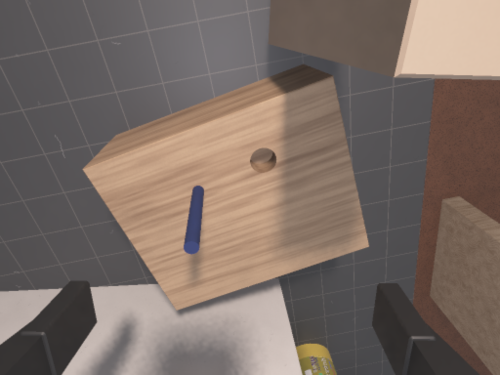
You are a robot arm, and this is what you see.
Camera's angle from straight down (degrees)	27
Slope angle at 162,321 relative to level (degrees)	90
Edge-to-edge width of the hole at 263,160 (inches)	0.6
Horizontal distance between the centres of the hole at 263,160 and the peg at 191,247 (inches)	1.6
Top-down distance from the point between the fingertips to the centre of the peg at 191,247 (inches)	0.8
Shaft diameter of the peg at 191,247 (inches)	0.3
